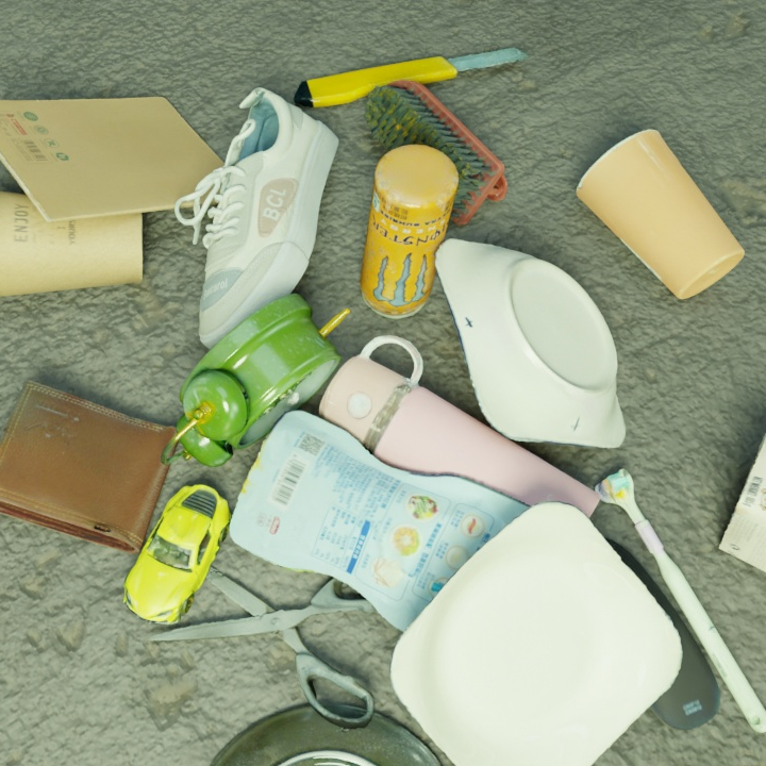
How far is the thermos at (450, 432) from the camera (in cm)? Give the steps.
Edge pixels: (363, 347), (590, 515)
Physical size across the line of sight ≈ 20.0 cm
Size in the image = √((590 − 363)² + (515 − 347)²) = 282 px
Focal length ≈ 980 px
Depth = focal length × physical size / size in the image = 980 × 20.0 / 282 = 69.5 cm
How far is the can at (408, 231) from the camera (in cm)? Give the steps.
Edge pixels: (422, 144), (387, 317)
Physical size across the line of sight ≈ 13.3 cm
Size in the image = √((422 − 387)² + (317 − 144)²) = 177 px
Depth = focal length × physical size / size in the image = 980 × 13.3 / 177 = 73.6 cm
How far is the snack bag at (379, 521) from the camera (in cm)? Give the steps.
Edge pixels: (252, 462), (461, 566)
Physical size across the line of sight ≈ 15.8 cm
Size in the image = √((461 − 252)² + (566 − 462)²) = 233 px
Depth = focal length × physical size / size in the image = 980 × 15.8 / 233 = 66.5 cm
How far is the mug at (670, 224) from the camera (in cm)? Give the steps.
Edge pixels: (609, 148), (710, 286)
Physical size across the line of sight ≈ 13.7 cm
Size in the image = √((710 − 609)² + (286 − 148)²) = 171 px
Depth = focal length × physical size / size in the image = 980 × 13.7 / 171 = 78.5 cm
